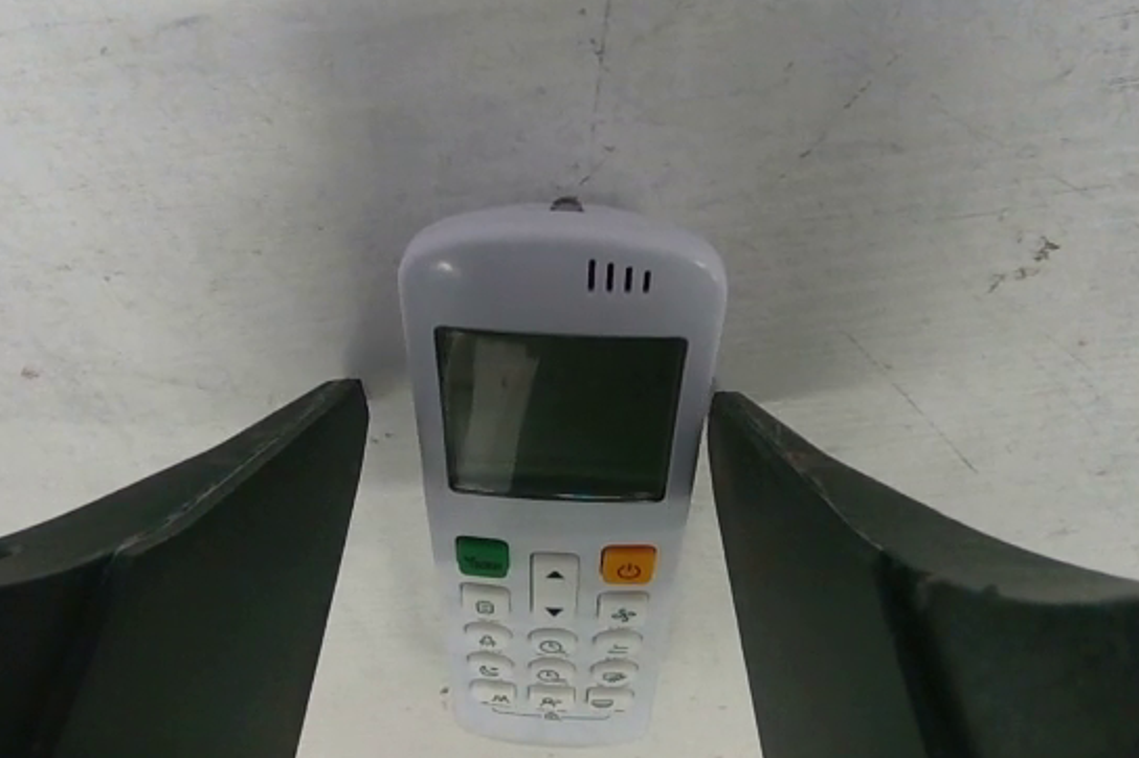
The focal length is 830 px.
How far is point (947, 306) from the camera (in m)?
0.138
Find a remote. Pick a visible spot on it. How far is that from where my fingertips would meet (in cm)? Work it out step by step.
Where the fingertips would meet: pixel (533, 405), depth ≈ 14.9 cm
Remote: pixel (560, 470), depth ≈ 13.5 cm
Forward = object depth - fingertip depth = 13.5 - 14.9 = -1.4 cm
Right of the fingertips ≈ 0.5 cm
Down from the fingertips ≈ 0.9 cm
Distance = √(forward² + right² + down²) = √((-1.4)² + 0.5² + 0.9²) = 1.7 cm
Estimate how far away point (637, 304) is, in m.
0.115
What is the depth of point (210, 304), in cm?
14.3
